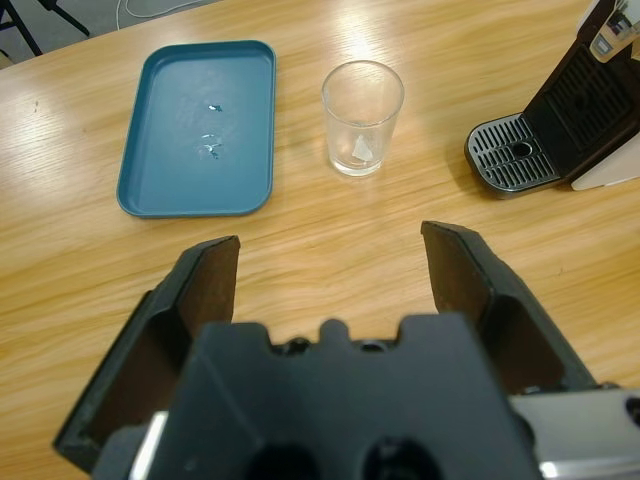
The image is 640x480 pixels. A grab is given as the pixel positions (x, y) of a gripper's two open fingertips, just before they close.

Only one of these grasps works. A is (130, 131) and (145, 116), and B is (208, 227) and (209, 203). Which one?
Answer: B

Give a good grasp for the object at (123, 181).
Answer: [[120, 119], [157, 123]]

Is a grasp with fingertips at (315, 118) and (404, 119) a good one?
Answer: Yes

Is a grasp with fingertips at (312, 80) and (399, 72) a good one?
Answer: No

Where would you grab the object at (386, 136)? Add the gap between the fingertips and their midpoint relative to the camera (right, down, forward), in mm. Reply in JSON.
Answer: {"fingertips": [[314, 106], [407, 112]], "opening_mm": 90, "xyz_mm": [33, -146, 288]}

